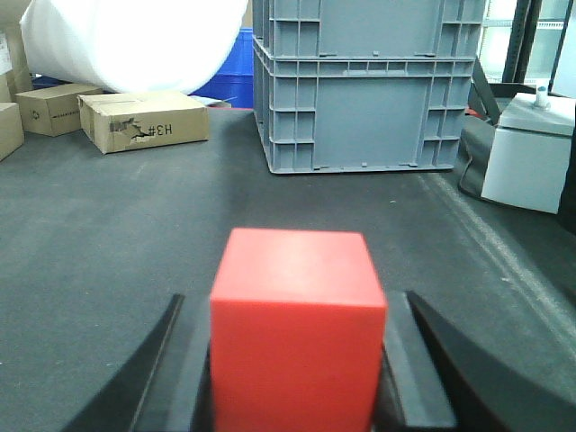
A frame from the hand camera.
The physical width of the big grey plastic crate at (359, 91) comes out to 212 mm.
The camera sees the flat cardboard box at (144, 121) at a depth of 1004 mm.
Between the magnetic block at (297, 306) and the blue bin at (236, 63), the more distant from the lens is the blue bin.
